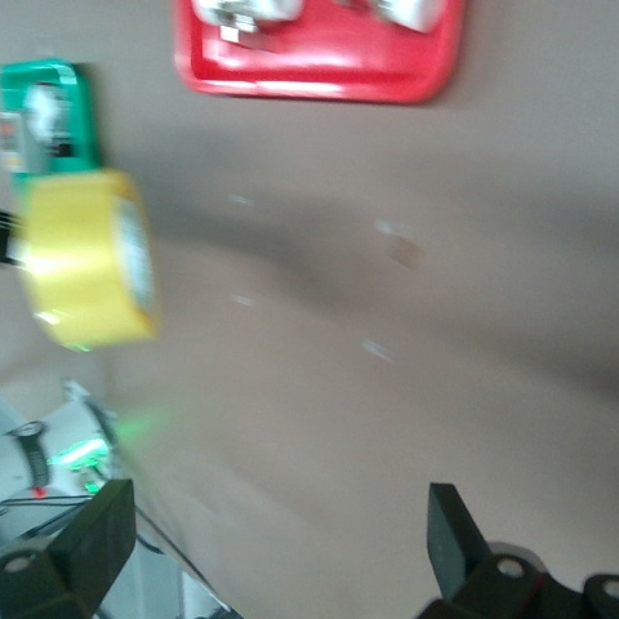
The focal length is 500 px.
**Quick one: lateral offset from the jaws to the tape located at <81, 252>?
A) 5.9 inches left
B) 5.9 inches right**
A) 5.9 inches left

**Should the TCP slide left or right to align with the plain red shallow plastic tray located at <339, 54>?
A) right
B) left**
A) right

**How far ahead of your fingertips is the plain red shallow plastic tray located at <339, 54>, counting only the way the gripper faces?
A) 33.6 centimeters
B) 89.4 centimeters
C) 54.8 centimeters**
A) 33.6 centimeters

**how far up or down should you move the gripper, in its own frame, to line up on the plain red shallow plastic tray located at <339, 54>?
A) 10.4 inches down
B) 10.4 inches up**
B) 10.4 inches up

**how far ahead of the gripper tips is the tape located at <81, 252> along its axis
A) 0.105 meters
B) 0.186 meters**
B) 0.186 meters

